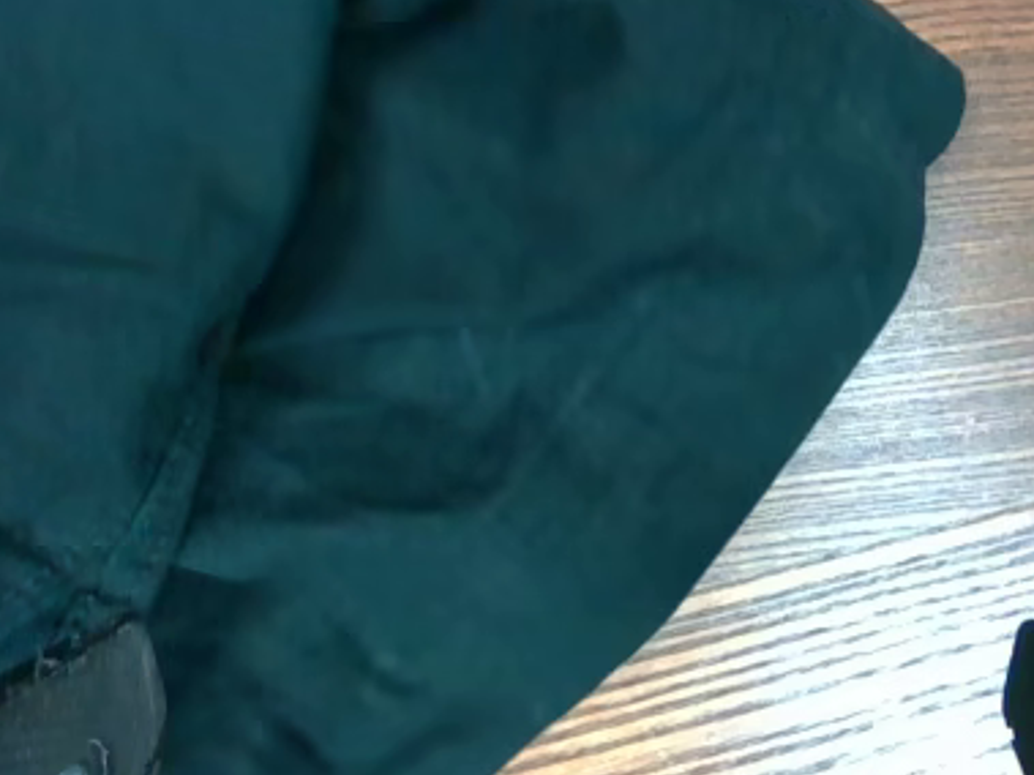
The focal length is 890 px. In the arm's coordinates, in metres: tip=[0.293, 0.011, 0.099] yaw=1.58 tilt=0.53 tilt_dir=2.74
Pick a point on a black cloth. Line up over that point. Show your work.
Black cloth: at (285, 257)
Where the gripper would land: (496, 513)
Gap right in the image ≈ -0.046 m
Gap up in the image ≈ 0.056 m
Image right, in the arm's axes = (cos(yaw), sin(yaw)) = (cos(1.58), sin(1.58)) = (-0.009, 1.000)
Image up, in the arm's axes = (-sin(yaw), cos(yaw)) = (-1.000, -0.009)
Move = gap right × image right + gap up × image up = -0.046 × (-0.009, 1.000) + 0.056 × (-1.000, -0.009) = (-0.056, -0.047) m
Goal = tip + move = (0.293, 0.011) + (-0.056, -0.047) = (0.237, -0.036) m
Length of the move = √((-0.056)² + (-0.047)²) = 0.073 m
Lined up already (within 0.02 m)? 0.073 ≥ 0.02, so no
